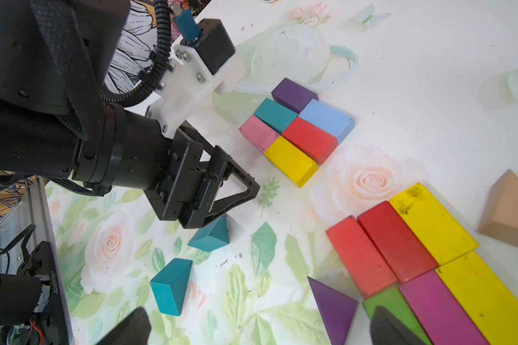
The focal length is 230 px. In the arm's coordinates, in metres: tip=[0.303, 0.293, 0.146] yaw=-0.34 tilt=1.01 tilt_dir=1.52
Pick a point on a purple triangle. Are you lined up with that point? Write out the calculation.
Purple triangle: at (333, 308)
Where the gripper would land, going straight down: (322, 316)
Offset right in the image ≈ 0.014 m
Offset up in the image ≈ 0.005 m
Image right, in the arm's axes = (cos(yaw), sin(yaw)) = (cos(-0.34), sin(-0.34)) = (0.943, -0.333)
Image up, in the arm's axes = (-sin(yaw), cos(yaw)) = (0.333, 0.943)
Move = offset right × image right + offset up × image up = 0.014 × (0.943, -0.333) + 0.005 × (0.333, 0.943) = (0.015, 0.000) m
Goal = tip + move = (0.303, 0.293) + (0.015, 0.000) = (0.318, 0.293) m
Length of the move = √(0.015² + 0.000²) = 0.015 m
Lined up (within 0.02 m)? 0.015 < 0.02, so yes
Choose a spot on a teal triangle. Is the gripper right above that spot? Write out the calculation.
Teal triangle: at (210, 234)
Where the gripper would land, going straight down: (322, 316)
Offset right in the image ≈ -0.106 m
Offset up in the image ≈ 0.071 m
Image right, in the arm's axes = (cos(yaw), sin(yaw)) = (cos(-0.34), sin(-0.34)) = (0.943, -0.333)
Image up, in the arm's axes = (-sin(yaw), cos(yaw)) = (0.333, 0.943)
Move = offset right × image right + offset up × image up = -0.106 × (0.943, -0.333) + 0.071 × (0.333, 0.943) = (-0.076, 0.102) m
Goal = tip + move = (0.303, 0.293) + (-0.076, 0.102) = (0.227, 0.395) m
Length of the move = √((-0.076)² + 0.102²) = 0.127 m
Lined up (within 0.02 m)? 0.127 ≥ 0.02, so no
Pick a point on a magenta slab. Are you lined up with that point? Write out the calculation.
Magenta slab: at (447, 323)
Where the gripper would land, going straight down: (322, 316)
Offset right in the image ≈ 0.088 m
Offset up in the image ≈ -0.003 m
Image right, in the arm's axes = (cos(yaw), sin(yaw)) = (cos(-0.34), sin(-0.34)) = (0.943, -0.333)
Image up, in the arm's axes = (-sin(yaw), cos(yaw)) = (0.333, 0.943)
Move = offset right × image right + offset up × image up = 0.088 × (0.943, -0.333) + (-0.003) × (0.333, 0.943) = (0.082, -0.032) m
Goal = tip + move = (0.303, 0.293) + (0.082, -0.032) = (0.385, 0.261) m
Length of the move = √(0.082² + (-0.032)²) = 0.088 m
Lined up (within 0.02 m)? 0.088 ≥ 0.02, so no
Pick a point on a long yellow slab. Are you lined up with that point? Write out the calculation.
Long yellow slab: at (494, 304)
Where the gripper would land, going straight down: (322, 316)
Offset right in the image ≈ 0.117 m
Offset up in the image ≈ 0.008 m
Image right, in the arm's axes = (cos(yaw), sin(yaw)) = (cos(-0.34), sin(-0.34)) = (0.943, -0.333)
Image up, in the arm's axes = (-sin(yaw), cos(yaw)) = (0.333, 0.943)
Move = offset right × image right + offset up × image up = 0.117 × (0.943, -0.333) + 0.008 × (0.333, 0.943) = (0.113, -0.031) m
Goal = tip + move = (0.303, 0.293) + (0.113, -0.031) = (0.416, 0.262) m
Length of the move = √(0.113² + (-0.031)²) = 0.117 m
Lined up (within 0.02 m)? 0.117 ≥ 0.02, so no
